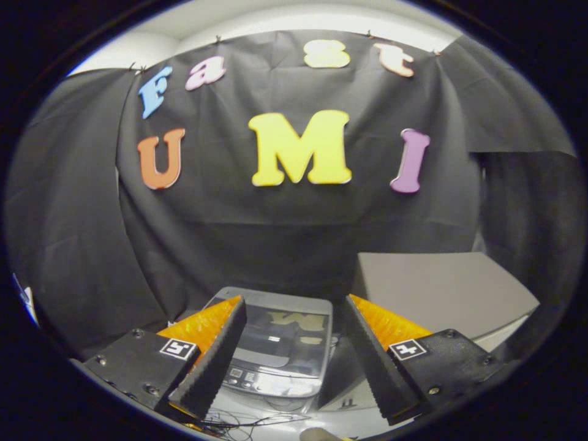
Is the surface at (253, 99) farther from the camera than the surface at (140, 199), or is it the other way around? Tell me briefly.
Probably the surface at (140, 199).

What's the depth to the surface at (255, 139)? A rough figure will do. Answer in a sentence.
The surface at (255, 139) sits about 68 cm away.

From where the camera is, is the surface at (312, 279) the more distant one compared to the surface at (207, 127)?
yep

Please determine how far apart the surface at (194, 233) and the surface at (207, 127) are. A rough figure will do. Tell me briefly.
~54 cm

The surface at (194, 233) is how far from the camera? A rough figure will do. Tell me briefly.
Maybe 83 cm.

Estimate depth: the surface at (144, 144). A rough figure will do. Tell me briefly.
Maybe 72 cm.

Please estimate how far the surface at (140, 199) lies from the surface at (253, 99). A rough figure will do. Tell me briefly.
~77 cm

